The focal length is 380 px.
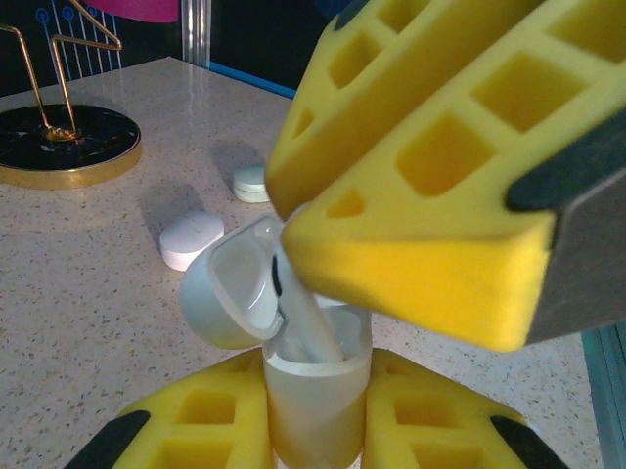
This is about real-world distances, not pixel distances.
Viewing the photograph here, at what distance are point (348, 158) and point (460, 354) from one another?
27.8 cm

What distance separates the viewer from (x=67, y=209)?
342 mm

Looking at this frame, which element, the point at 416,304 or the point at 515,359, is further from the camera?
the point at 515,359

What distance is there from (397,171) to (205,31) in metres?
0.79

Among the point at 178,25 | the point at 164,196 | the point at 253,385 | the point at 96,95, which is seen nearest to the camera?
the point at 253,385

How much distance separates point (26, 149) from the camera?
1.203ft

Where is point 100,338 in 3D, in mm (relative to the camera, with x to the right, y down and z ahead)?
(-143, 70, 253)

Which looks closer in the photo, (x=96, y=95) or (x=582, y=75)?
(x=582, y=75)

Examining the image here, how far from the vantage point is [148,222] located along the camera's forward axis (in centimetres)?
35.0

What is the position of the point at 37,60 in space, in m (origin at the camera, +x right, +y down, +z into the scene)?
(-0.367, -0.232, 0.503)

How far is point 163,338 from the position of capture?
0.860 feet

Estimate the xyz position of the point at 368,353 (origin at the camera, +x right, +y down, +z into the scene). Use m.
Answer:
(0.010, 0.022, 0.069)

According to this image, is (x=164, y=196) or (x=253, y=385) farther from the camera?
(x=164, y=196)

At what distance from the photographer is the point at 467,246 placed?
4.0 centimetres

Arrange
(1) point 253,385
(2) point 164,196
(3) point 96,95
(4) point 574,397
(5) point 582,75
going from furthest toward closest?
(3) point 96,95, (2) point 164,196, (4) point 574,397, (1) point 253,385, (5) point 582,75

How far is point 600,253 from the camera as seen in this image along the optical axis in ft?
0.13

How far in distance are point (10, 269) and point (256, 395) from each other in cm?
30.5

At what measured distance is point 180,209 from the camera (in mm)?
372

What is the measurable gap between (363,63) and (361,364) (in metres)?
0.06

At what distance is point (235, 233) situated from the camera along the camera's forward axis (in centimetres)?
8.0

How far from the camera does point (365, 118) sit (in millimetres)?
61

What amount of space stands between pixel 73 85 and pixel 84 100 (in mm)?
56

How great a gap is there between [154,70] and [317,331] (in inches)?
27.37
